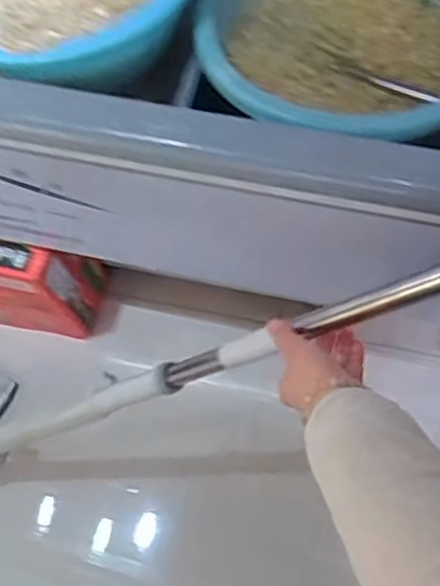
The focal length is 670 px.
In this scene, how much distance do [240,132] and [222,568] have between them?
81.9 centimetres

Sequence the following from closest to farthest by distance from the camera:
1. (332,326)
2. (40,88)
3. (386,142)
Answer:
(332,326) → (386,142) → (40,88)

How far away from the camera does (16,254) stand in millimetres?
1124

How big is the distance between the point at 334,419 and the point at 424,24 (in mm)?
597

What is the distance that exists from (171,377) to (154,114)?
297 mm

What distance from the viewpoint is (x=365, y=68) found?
0.83 m

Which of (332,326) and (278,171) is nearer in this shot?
(332,326)

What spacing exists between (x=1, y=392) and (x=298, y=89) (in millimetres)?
828

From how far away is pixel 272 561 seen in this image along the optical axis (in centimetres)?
120.5

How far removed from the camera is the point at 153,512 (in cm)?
124.3

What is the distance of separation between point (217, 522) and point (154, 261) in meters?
0.49

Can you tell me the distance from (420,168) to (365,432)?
33.6cm

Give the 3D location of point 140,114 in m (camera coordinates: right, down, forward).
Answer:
(-0.087, -0.199, 0.733)

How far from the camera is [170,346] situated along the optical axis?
1385mm

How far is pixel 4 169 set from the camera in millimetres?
890

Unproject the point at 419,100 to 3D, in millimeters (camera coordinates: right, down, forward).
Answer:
(241, -234, 777)

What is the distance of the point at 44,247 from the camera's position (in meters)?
1.11

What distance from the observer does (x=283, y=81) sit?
2.741 ft

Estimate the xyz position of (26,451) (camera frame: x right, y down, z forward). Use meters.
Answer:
(-0.353, 0.286, 1.276)

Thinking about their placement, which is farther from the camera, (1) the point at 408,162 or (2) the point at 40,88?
(2) the point at 40,88

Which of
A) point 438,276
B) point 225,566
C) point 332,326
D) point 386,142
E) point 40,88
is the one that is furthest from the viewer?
point 225,566

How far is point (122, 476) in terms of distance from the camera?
1291 mm
